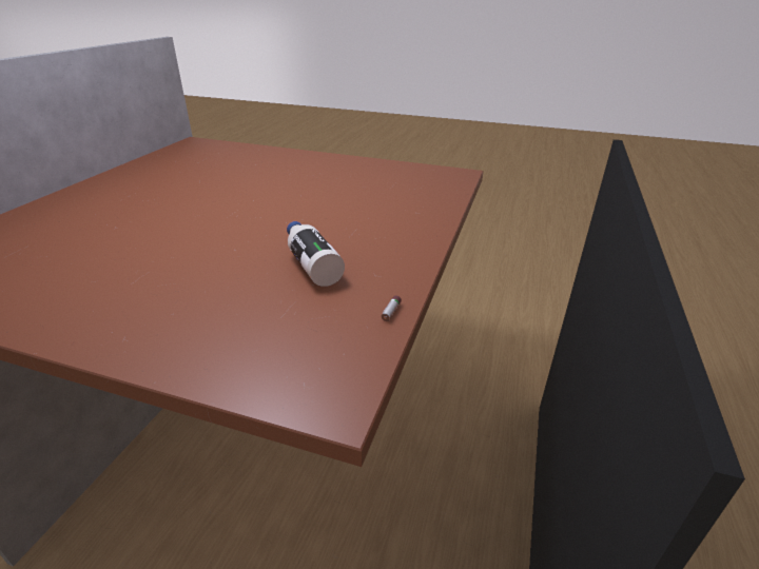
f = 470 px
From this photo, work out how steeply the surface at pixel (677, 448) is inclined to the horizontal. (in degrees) 90°.
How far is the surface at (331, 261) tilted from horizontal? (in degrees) 90°.
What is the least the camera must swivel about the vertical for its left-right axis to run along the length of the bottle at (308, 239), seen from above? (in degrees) 63°.
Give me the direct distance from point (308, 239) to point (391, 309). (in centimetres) 19.5 cm.
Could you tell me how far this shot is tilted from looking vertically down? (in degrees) 57°.
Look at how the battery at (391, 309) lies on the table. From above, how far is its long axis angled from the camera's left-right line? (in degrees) 69°.
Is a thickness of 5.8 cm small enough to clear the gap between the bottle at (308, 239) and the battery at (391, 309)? Yes.
